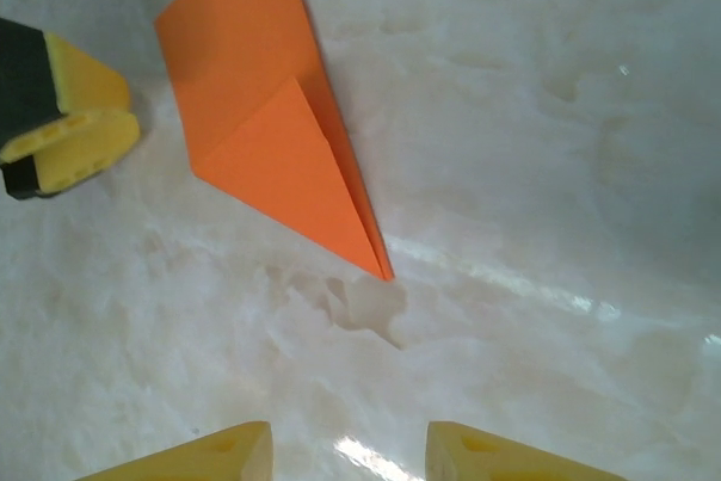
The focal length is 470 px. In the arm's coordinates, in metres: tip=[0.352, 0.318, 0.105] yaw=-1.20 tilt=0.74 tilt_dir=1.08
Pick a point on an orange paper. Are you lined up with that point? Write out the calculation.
Orange paper: pixel (266, 135)
Where the gripper would land, going straight down: (479, 379)
Gap right in the picture ≈ -0.087 m
Gap up in the picture ≈ 0.105 m
Picture right, in the arm's axes = (cos(yaw), sin(yaw)) = (cos(-1.20), sin(-1.20)) = (0.362, -0.932)
Picture up, in the arm's axes = (-sin(yaw), cos(yaw)) = (0.932, 0.362)
Move = gap right · picture right + gap up · picture up = -0.087 · (0.362, -0.932) + 0.105 · (0.932, 0.362) = (0.066, 0.119) m
Goal = tip + move = (0.352, 0.318) + (0.066, 0.119) = (0.418, 0.437) m
Distance to move = √(0.066² + 0.119²) = 0.136 m
Lined up (within 0.02 m)? 0.136 ≥ 0.02, so no
